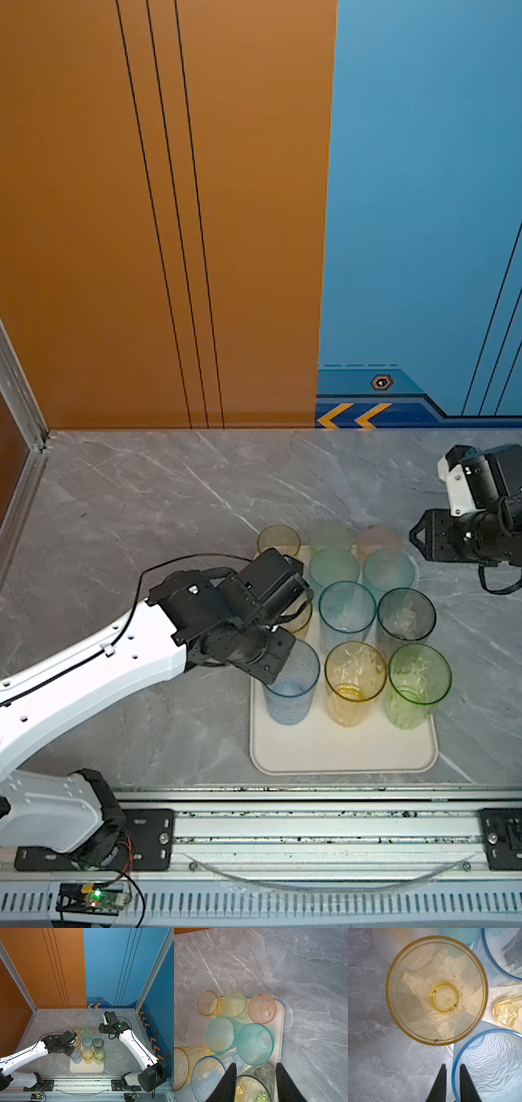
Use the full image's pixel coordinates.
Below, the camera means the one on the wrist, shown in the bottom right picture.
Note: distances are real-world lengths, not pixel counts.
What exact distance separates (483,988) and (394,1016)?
76 mm

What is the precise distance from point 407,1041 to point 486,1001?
207 millimetres

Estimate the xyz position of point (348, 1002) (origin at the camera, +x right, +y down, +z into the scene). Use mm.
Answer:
(-180, -25, 261)

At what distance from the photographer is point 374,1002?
0.252 m

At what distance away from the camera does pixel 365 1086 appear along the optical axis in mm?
278

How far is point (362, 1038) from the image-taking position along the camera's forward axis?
26.5cm

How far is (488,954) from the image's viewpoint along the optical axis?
0.076 m

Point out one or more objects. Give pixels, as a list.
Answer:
- ribbed blue tumbler [498,1065]

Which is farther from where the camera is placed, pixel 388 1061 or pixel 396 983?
pixel 388 1061

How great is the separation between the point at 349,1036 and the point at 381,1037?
6.9cm

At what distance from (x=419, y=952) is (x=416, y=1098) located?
0.950 ft

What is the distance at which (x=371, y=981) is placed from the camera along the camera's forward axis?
0.247 m

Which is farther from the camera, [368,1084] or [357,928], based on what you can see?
[368,1084]

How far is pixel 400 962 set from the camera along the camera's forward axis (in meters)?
0.088

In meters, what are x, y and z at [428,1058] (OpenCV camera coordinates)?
(-0.013, 0.092, 0.247)

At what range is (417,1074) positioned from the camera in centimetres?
25.6

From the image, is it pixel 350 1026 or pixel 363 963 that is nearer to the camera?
pixel 363 963

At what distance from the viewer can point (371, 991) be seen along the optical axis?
0.250 meters
